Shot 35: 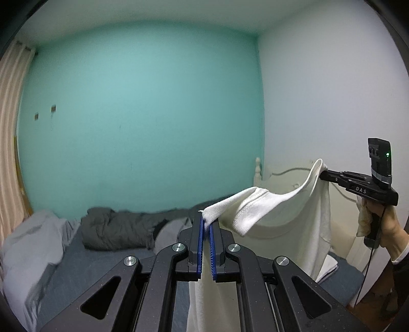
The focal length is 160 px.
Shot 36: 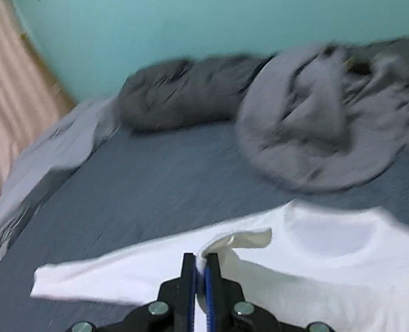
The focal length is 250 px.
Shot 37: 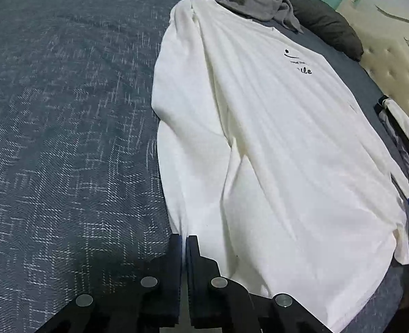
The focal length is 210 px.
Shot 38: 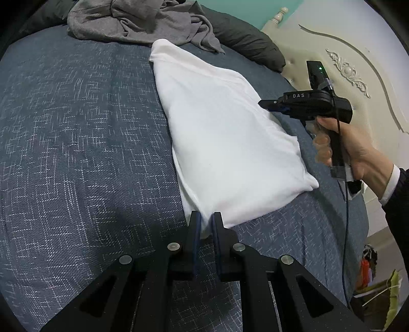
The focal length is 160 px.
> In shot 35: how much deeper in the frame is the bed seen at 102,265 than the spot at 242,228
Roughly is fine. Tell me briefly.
0.7 m farther.
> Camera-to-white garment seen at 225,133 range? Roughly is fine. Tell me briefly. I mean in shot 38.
About 0.2 m.
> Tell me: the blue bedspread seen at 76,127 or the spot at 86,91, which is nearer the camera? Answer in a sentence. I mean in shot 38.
The nearer one is the blue bedspread seen at 76,127.
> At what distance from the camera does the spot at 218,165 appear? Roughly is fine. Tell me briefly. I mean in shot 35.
Looks like 1.6 m.
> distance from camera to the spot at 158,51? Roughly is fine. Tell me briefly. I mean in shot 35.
Estimated at 1.2 m.
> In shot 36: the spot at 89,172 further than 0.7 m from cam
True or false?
true
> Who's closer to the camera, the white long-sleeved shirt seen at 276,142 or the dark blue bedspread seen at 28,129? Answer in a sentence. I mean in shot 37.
The dark blue bedspread is closer to the camera.
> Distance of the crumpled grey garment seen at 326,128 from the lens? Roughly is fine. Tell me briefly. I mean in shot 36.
0.5 m or so.
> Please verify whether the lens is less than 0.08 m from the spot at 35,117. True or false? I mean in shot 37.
false
